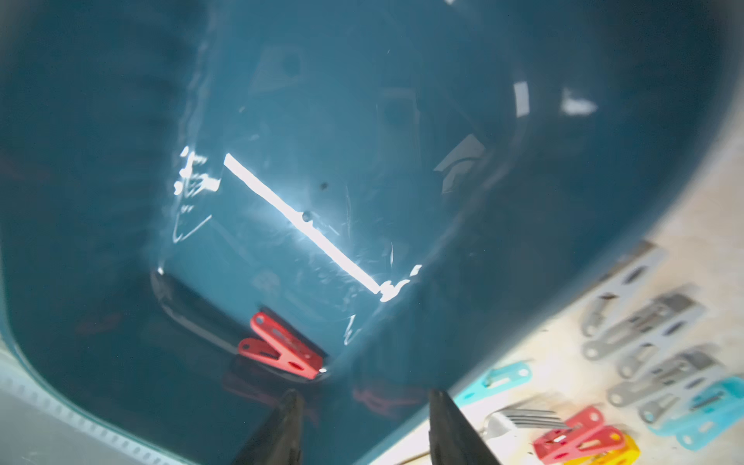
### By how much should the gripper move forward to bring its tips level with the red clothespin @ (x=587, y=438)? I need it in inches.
Looks like 1.9in.

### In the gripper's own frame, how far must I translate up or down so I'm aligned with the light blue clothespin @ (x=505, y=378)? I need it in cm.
Move 7.1cm down.

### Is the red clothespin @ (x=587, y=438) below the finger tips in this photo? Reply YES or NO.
YES.

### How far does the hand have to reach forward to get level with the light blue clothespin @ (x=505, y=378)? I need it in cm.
5.9cm forward.

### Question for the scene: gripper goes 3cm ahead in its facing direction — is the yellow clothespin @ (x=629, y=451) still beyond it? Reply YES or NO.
YES

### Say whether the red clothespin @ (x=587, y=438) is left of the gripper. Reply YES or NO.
NO

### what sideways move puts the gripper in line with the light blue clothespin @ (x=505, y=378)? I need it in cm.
Around 9.4cm right.

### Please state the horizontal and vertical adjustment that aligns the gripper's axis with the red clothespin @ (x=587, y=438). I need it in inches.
Move the gripper 6.3in right and 4.6in down.

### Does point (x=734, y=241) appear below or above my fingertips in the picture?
Point (x=734, y=241) appears above the fingertips in the picture.

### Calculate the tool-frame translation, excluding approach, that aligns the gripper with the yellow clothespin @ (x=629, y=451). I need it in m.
Go 0.186m right and 0.119m down.

